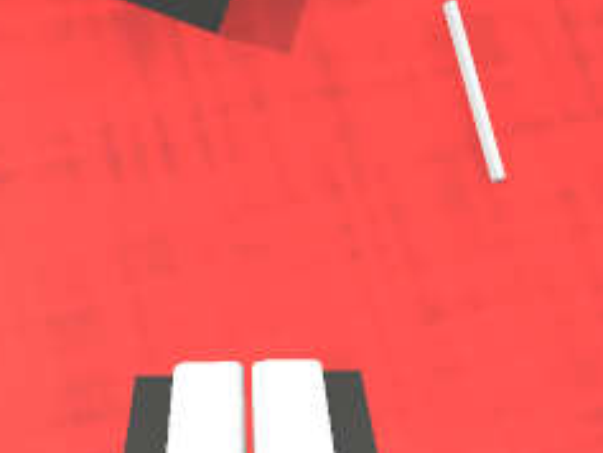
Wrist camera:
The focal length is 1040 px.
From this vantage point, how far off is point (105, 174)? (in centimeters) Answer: ~20.2cm
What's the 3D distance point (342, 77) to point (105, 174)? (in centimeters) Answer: ~5.5cm
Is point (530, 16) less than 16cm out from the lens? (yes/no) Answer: no
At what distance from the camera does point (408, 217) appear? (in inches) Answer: ~8.5in
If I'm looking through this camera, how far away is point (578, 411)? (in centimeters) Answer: ~21.3cm
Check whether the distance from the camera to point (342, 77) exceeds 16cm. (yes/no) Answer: yes
